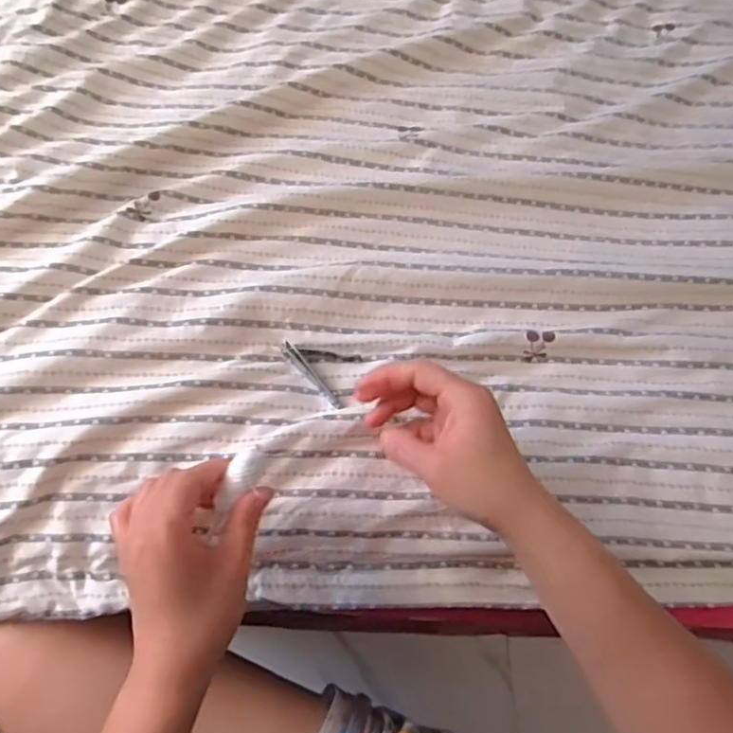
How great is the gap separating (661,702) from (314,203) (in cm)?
43.0

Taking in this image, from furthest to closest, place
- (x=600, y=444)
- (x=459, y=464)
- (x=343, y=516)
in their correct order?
(x=600, y=444)
(x=343, y=516)
(x=459, y=464)

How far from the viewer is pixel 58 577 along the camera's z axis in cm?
42.1

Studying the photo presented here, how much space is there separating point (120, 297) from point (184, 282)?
5.1cm

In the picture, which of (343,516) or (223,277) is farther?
(223,277)

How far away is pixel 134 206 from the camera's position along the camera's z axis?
0.516m

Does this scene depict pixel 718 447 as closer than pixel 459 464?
No

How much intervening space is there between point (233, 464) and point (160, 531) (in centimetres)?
6.4

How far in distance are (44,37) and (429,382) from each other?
0.534 metres

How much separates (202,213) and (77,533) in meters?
0.282

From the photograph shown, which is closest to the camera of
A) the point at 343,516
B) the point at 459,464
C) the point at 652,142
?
the point at 459,464

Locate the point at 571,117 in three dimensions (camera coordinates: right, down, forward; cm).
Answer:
(20.1, -24.7, 63.5)

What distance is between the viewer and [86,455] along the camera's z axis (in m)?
0.429

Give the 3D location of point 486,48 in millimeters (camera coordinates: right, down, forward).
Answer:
(123, -335, 666)

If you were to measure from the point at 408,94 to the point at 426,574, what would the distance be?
18.02 inches

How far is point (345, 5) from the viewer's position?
675 mm

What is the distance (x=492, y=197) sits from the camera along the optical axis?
566mm

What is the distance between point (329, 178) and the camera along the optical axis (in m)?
0.568

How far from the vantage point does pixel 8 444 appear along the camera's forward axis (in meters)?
0.423

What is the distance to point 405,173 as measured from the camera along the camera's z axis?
1.895 ft

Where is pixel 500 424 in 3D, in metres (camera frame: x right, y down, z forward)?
(0.081, 0.036, 0.388)

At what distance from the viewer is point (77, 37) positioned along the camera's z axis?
60.2cm

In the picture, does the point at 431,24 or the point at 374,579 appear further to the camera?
the point at 431,24
